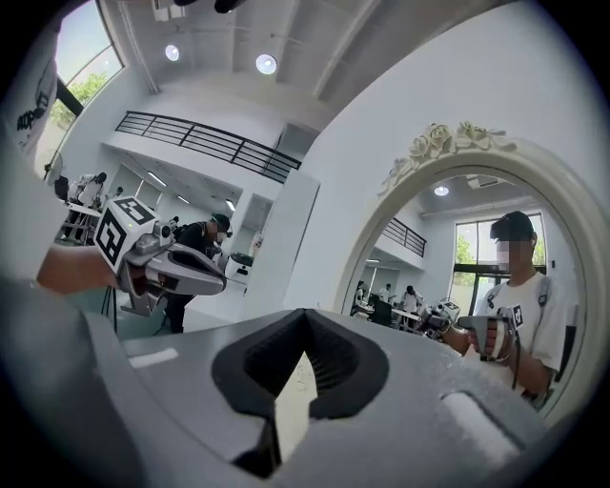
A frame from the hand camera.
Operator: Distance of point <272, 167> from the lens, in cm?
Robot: 321
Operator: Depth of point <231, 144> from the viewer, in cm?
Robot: 287
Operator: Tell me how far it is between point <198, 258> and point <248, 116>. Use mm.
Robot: 4560
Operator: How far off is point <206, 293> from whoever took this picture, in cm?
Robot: 16
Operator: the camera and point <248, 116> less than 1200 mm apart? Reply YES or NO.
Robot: NO.
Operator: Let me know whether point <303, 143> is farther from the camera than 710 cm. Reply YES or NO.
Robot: NO.
